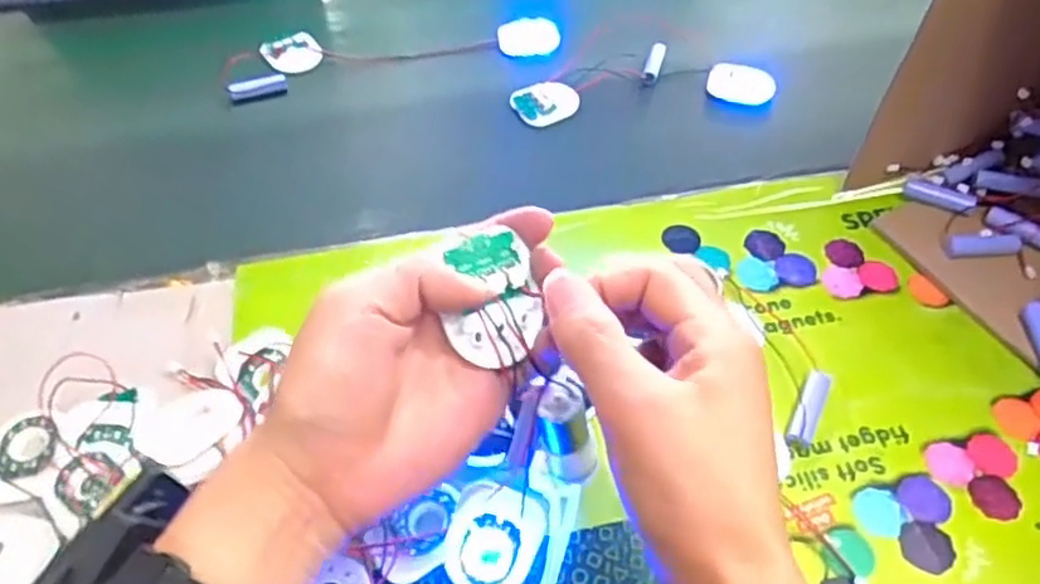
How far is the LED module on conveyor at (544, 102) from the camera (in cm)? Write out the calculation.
Edge pixels: (516, 114), (577, 93)
Real size ~ 5.7 cm
Apparent size = sqrt((577 - 516)**2 + (114 - 93)**2) = 65 px
Focal length ~ 760 px
Depth = focal length * real size / apparent size = 760 * 5.7 / 65 = 66.6 cm
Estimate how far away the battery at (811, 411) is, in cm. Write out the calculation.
Edge pixels: (822, 371), (797, 441)
Real size ~ 4.5 cm
Apparent size = sqrt((822 - 797)**2 + (441 - 371)**2) = 74 px
Depth = focal length * real size / apparent size = 760 * 4.5 / 74 = 46.2 cm
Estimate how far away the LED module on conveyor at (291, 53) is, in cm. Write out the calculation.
Edge pixels: (267, 63), (321, 46)
Real size ~ 5.3 cm
Apparent size = sqrt((321 - 267)**2 + (63 - 46)**2) = 57 px
Depth = focal length * real size / apparent size = 760 * 5.3 / 57 = 70.7 cm
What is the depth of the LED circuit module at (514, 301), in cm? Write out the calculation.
Edge pixels: (493, 225), (493, 370)
Real size ~ 6.1 cm
Apparent size = 370 - 225 = 145 px
Depth = focal length * real size / apparent size = 760 * 6.1 / 145 = 32.0 cm
